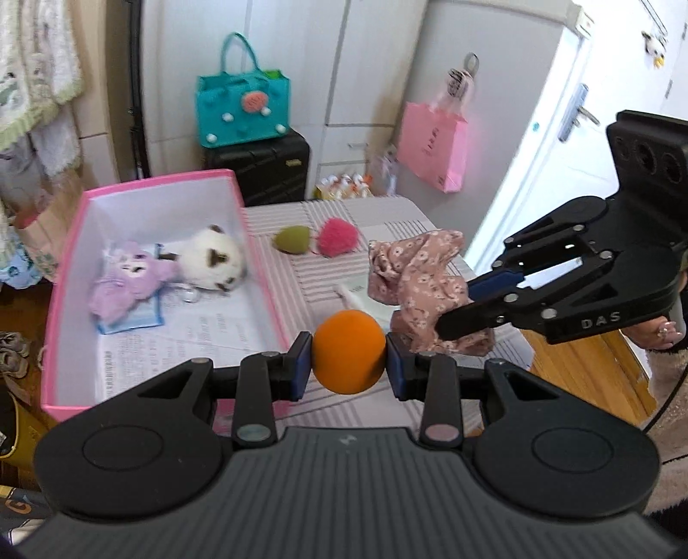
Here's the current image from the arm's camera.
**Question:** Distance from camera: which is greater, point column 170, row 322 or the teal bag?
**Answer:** The teal bag, by depth.

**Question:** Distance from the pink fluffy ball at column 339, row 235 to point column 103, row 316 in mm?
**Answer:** ~325 mm

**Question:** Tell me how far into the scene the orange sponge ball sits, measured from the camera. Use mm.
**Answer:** About 137 mm from the camera.

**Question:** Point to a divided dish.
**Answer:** I can't find the divided dish in this picture.

